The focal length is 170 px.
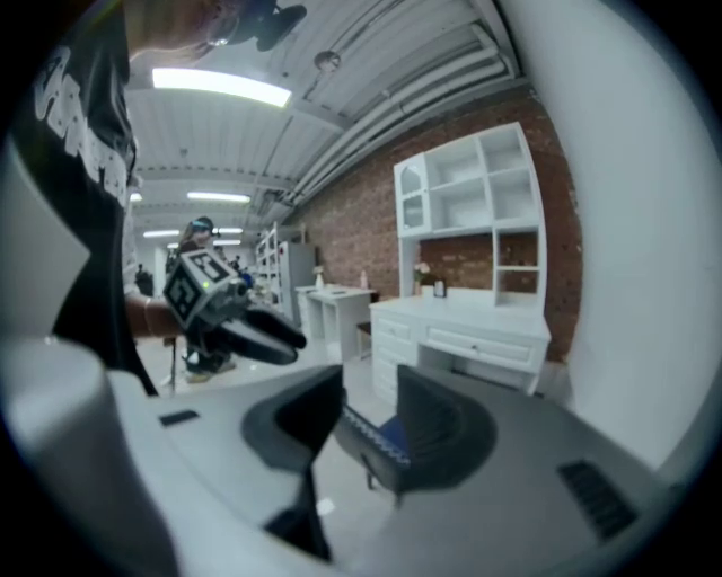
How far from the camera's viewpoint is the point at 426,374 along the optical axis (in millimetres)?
81

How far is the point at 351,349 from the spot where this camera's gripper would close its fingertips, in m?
1.861

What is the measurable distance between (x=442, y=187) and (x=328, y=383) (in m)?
1.336

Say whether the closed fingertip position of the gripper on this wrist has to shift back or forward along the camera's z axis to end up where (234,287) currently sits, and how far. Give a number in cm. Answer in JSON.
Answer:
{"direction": "forward", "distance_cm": 8.5}

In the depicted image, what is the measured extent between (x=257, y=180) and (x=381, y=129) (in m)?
2.492

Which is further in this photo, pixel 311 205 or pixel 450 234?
pixel 311 205

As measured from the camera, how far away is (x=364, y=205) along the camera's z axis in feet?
6.885

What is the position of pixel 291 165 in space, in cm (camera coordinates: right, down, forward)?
(-134.2, -211.5, 249.4)

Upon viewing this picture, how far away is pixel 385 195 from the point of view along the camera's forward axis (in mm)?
1828

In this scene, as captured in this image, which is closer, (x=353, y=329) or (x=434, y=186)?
(x=434, y=186)

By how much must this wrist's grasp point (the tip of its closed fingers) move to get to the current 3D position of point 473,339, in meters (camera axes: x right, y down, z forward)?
(0.494, 0.205, 0.575)

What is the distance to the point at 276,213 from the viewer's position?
12.881 ft

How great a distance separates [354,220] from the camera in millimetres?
2271

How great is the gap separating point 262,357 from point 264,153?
3.232 meters

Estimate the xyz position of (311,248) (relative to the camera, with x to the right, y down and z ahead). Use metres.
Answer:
(-1.059, -0.680, 3.117)

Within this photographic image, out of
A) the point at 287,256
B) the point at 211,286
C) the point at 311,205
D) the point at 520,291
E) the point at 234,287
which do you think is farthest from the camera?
the point at 311,205

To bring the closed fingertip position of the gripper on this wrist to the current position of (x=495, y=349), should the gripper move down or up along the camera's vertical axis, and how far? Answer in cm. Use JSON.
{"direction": "down", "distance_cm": 23.6}

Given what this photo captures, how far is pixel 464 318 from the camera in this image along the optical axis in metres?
0.798

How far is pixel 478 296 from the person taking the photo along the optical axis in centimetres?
113.1

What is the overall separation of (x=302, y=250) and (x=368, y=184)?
1.695 metres

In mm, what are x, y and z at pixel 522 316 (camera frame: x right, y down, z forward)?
(834, 174, 707)

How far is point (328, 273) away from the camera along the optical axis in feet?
9.640

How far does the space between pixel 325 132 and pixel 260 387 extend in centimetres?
283.5

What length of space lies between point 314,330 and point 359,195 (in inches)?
77.57

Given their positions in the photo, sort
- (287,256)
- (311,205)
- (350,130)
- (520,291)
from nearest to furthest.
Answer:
(520,291) → (350,130) → (287,256) → (311,205)

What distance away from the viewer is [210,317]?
0.149 metres

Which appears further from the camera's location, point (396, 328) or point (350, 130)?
point (350, 130)
